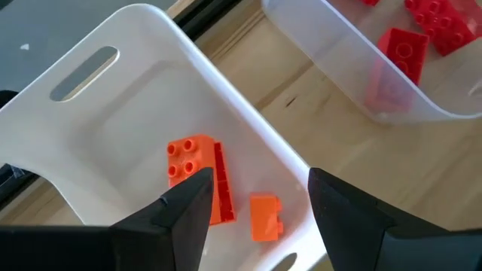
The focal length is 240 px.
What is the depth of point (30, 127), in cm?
17.1
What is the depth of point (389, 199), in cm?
20.9
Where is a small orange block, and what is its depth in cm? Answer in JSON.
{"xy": [266, 225], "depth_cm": 17.8}
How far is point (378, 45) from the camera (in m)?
0.211
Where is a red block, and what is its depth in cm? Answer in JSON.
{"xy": [447, 18], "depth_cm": 19.5}
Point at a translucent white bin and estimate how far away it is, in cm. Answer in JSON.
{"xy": [335, 28], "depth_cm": 16.1}
